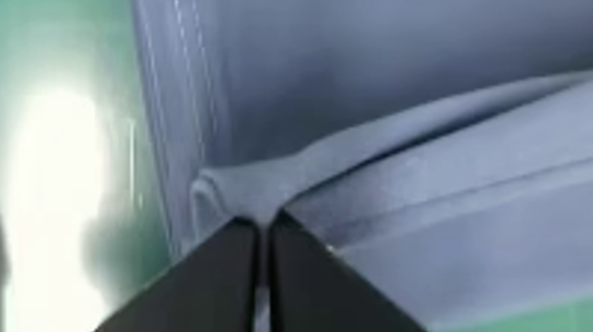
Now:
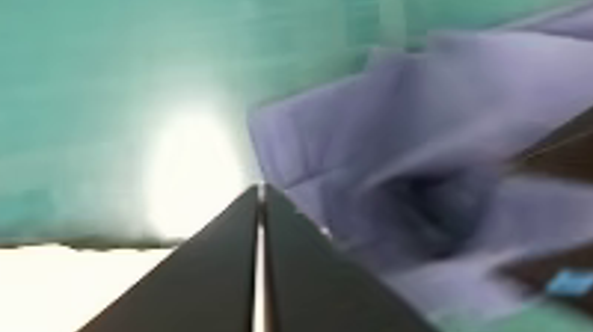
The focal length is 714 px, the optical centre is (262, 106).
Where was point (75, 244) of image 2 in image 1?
out of view
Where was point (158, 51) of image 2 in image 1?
out of view
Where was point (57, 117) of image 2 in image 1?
out of view
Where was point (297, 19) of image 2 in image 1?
out of view
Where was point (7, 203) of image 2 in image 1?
out of view
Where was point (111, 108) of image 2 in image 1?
out of view
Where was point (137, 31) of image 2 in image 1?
out of view
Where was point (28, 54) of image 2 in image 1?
out of view
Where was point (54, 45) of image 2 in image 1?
out of view
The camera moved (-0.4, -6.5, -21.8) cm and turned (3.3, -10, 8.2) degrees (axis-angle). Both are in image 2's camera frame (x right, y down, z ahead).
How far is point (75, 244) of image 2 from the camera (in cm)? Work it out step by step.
In image 1: out of view, so can't triangulate
Estimated depth ≈ 46.5 cm
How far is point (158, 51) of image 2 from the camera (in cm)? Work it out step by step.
In image 1: out of view, so can't triangulate
Estimated depth ≈ 47.5 cm
